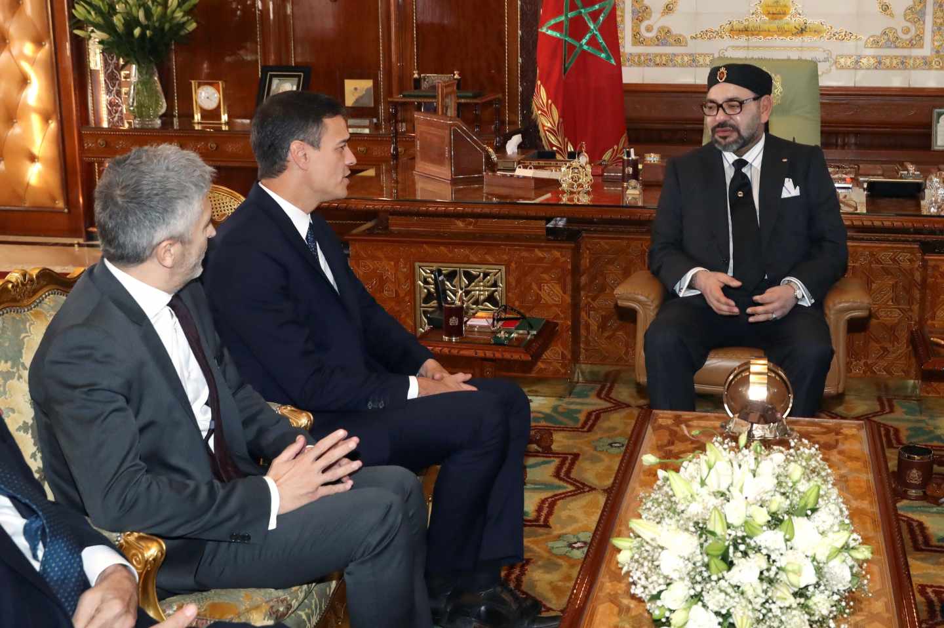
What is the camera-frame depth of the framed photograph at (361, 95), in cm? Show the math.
Opposite edges: (344, 93), (374, 93)
Real span across the line of sight ≈ 20.7 cm
Apparent span = 374 - 344 = 30 px
Focal length ≈ 1110 px
Depth = focal length × real span / apparent span = 1110 × 20.7 / 30 = 765.9 cm
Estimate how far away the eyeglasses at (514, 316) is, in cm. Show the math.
Opposite edges: (491, 324), (533, 325)
Real span across the line of sight ≈ 14.5 cm
Apparent span = √((533 - 491)² + (325 - 324)²) = 42 px
Depth = focal length × real span / apparent span = 1110 × 14.5 / 42 = 383.2 cm
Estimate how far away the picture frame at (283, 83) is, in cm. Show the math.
Opposite edges: (259, 84), (308, 84)
Real span across the line of sight ≈ 32.5 cm
Apparent span = 308 - 259 = 49 px
Depth = focal length × real span / apparent span = 1110 × 32.5 / 49 = 736.2 cm
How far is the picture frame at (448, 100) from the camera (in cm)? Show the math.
Opposite edges: (451, 77), (451, 117)
Real span across the line of sight ≈ 18.3 cm
Apparent span = 117 - 77 = 40 px
Depth = focal length × real span / apparent span = 1110 × 18.3 / 40 = 507.8 cm
